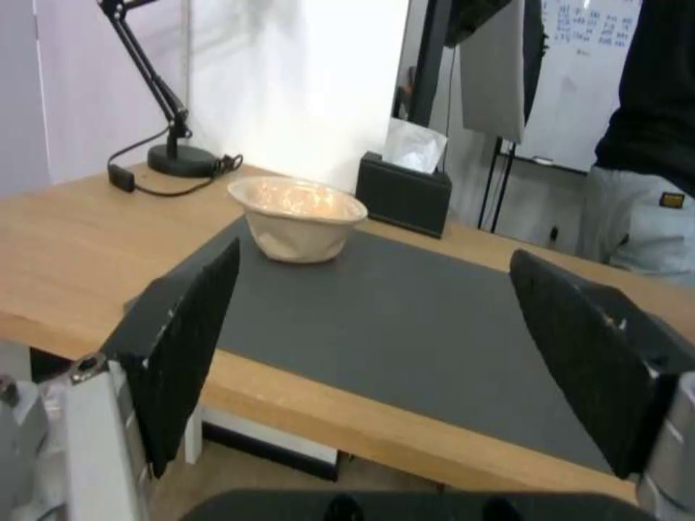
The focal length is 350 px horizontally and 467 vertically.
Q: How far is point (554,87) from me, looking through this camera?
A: 95.5in
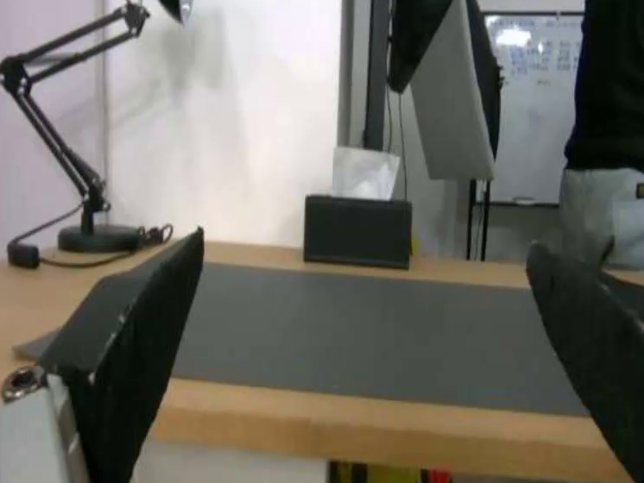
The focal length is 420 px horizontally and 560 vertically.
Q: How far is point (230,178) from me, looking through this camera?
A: 37.9in
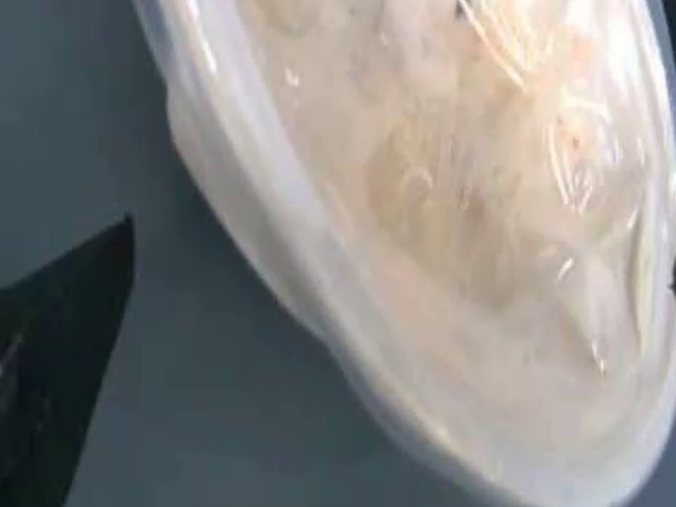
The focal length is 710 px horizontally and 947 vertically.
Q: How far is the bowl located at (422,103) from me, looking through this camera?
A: 8.0in
